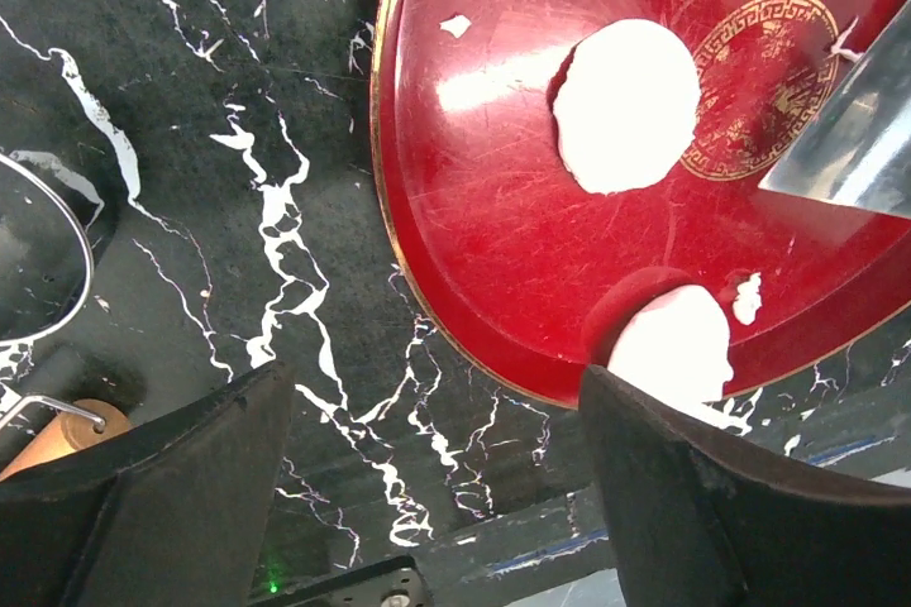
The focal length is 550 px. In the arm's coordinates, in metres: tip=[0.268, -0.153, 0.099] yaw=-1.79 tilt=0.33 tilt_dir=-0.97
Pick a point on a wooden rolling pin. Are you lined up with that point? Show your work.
Wooden rolling pin: at (70, 435)
Going straight down, the gripper lands at: (398, 264)
Gap right in the picture ~ -0.132 m
Gap up in the picture ~ -0.062 m
Picture right, in the arm's axes = (cos(yaw), sin(yaw)) = (cos(-1.79), sin(-1.79)) = (-0.217, -0.976)
Picture up, in the arm's axes = (-sin(yaw), cos(yaw)) = (0.976, -0.217)
Move = gap right * picture right + gap up * picture up = -0.132 * (-0.217, -0.976) + (-0.062) * (0.976, -0.217) = (-0.032, 0.142) m
Goal = tip + move = (0.268, -0.153) + (-0.032, 0.142) = (0.236, -0.011) m
Distance to move = sqrt((-0.032)**2 + 0.142**2) = 0.146 m
Lined up (within 0.02 m)? 0.146 >= 0.02, so no
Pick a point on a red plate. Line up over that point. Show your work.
Red plate: at (516, 247)
Going straight down, the gripper lands at: (398, 264)
Gap right in the picture ~ 0.053 m
Gap up in the picture ~ -0.012 m (as if seen from straight overhead; perspective puts the point's pixel above the landing spot)
Picture right, in the arm's axes = (cos(yaw), sin(yaw)) = (cos(-1.79), sin(-1.79)) = (-0.217, -0.976)
Picture up, in the arm's axes = (-sin(yaw), cos(yaw)) = (0.976, -0.217)
Move = gap right * picture right + gap up * picture up = 0.053 * (-0.217, -0.976) + (-0.012) * (0.976, -0.217) = (-0.023, -0.049) m
Goal = tip + move = (0.268, -0.153) + (-0.023, -0.049) = (0.245, -0.202) m
Distance to move = sqrt((-0.023)**2 + (-0.049)**2) = 0.054 m
Lined up to begin with (within 0.02 m)? 0.054 >= 0.02, so no
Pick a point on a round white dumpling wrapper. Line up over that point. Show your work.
Round white dumpling wrapper: at (628, 95)
Going straight down, the gripper lands at: (398, 264)
Gap right in the picture ~ 0.090 m
Gap up in the picture ~ 0.048 m
Picture right, in the arm's axes = (cos(yaw), sin(yaw)) = (cos(-1.79), sin(-1.79)) = (-0.217, -0.976)
Picture up, in the arm's axes = (-sin(yaw), cos(yaw)) = (0.976, -0.217)
Move = gap right * picture right + gap up * picture up = 0.090 * (-0.217, -0.976) + 0.048 * (0.976, -0.217) = (0.027, -0.098) m
Goal = tip + move = (0.268, -0.153) + (0.027, -0.098) = (0.295, -0.251) m
Distance to move = sqrt(0.027**2 + (-0.098)**2) = 0.102 m
Lined up to begin with (within 0.02 m)? 0.102 >= 0.02, so no
